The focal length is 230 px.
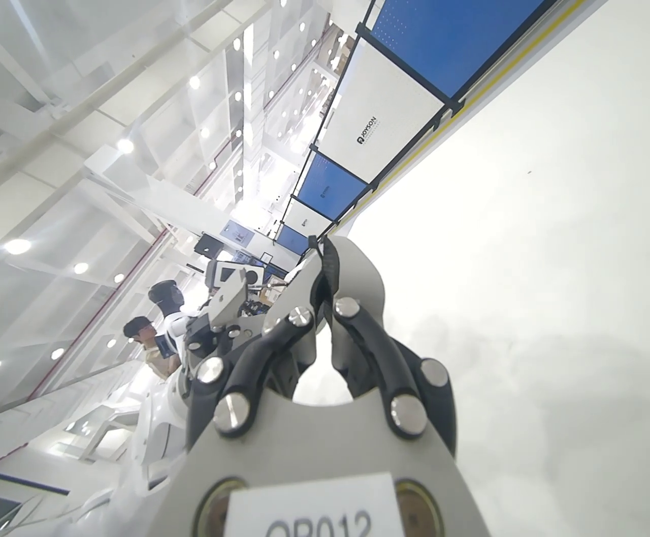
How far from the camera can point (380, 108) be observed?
2.123 meters

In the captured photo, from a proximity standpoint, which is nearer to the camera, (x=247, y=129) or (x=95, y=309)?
(x=95, y=309)

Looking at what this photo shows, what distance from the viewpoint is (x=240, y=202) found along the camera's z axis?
5.567 m

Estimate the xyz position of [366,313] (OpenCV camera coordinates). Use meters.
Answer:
(0.009, 0.023, 0.082)

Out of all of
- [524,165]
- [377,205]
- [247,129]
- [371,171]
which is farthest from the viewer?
[247,129]

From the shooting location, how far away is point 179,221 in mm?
3260

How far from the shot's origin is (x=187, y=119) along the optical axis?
12.326ft

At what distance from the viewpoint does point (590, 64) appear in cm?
23.0

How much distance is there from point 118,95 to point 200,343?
412.5 centimetres

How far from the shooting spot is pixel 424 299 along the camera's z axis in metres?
0.277

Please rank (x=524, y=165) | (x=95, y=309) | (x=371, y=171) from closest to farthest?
(x=524, y=165)
(x=371, y=171)
(x=95, y=309)

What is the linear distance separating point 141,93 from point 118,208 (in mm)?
1638

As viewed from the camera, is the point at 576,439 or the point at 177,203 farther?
the point at 177,203

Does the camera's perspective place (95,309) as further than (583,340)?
Yes

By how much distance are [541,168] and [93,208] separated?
15.433ft

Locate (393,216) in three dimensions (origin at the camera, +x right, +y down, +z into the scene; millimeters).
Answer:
(108, -74, 483)

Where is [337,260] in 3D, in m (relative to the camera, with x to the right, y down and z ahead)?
(-0.002, 0.004, 0.106)

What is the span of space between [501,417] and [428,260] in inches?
7.30

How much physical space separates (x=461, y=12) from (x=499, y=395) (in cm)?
204.3

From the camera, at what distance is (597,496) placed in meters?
0.100

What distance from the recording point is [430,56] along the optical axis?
1.605 metres

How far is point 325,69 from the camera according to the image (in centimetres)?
534.7

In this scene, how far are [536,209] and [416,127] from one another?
7.595 ft
